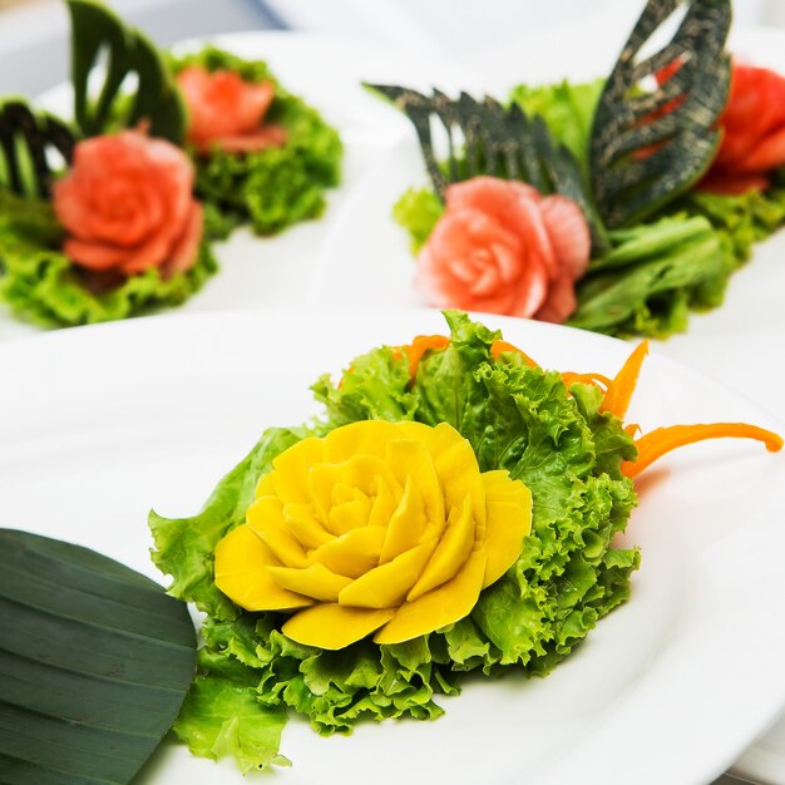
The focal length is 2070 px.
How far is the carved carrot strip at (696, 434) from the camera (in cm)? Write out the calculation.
Opposite edges: (622, 467), (782, 439)
True span ≈ 4.6 cm
Span in the image = √((782 − 622)² + (467 − 439)²) = 162 px
Distance from the camera = focal length × true span / span in the image = 2070 × 4.6 / 162 = 58.8 cm
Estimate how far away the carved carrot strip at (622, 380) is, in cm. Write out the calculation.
Opposite edges: (644, 340), (616, 417)
True span ≈ 2.4 cm
Span in the image = √((644 − 616)² + (417 − 340)²) = 82 px
Distance from the camera = focal length × true span / span in the image = 2070 × 2.4 / 82 = 60.6 cm
